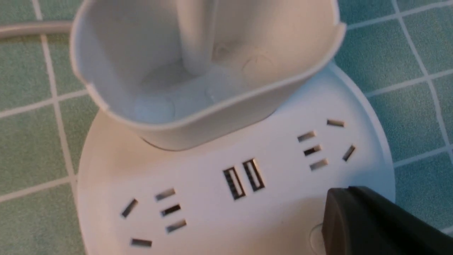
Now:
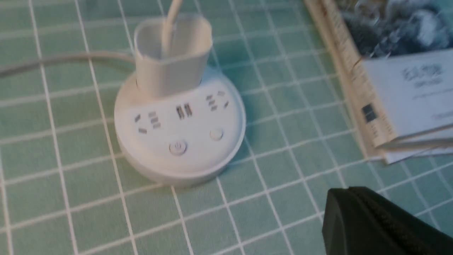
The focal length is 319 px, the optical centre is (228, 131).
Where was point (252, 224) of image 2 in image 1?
out of view
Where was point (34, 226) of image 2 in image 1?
out of view
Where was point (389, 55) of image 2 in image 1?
out of view
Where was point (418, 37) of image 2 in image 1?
out of view
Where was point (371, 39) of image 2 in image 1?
out of view
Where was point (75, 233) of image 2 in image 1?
out of view
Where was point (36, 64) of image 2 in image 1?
out of view
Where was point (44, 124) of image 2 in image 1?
out of view
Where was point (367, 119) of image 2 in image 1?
out of view
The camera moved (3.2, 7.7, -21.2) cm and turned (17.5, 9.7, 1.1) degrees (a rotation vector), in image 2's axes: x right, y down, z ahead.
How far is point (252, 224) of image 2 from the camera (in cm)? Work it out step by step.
In image 1: out of view, so can't triangulate
Depth ≈ 31.2 cm
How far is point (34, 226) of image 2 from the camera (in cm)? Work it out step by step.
In image 1: out of view, so can't triangulate
Depth ≈ 26.8 cm
